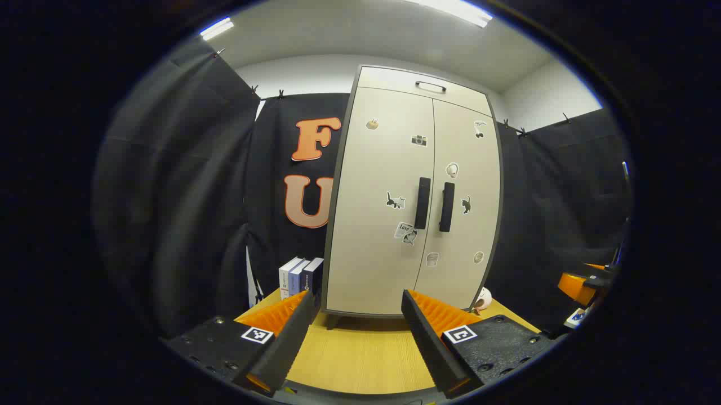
By my estimate, the surface at [286, 125] is one hundred one centimetres from the camera.
The surface at [410, 90] is at a depth of forty-nine centimetres.
The surface at [324, 314] sits sixty-one centimetres from the camera.
Of the surface at [311, 237] and the surface at [356, 246], nearest the camera position is the surface at [356, 246].
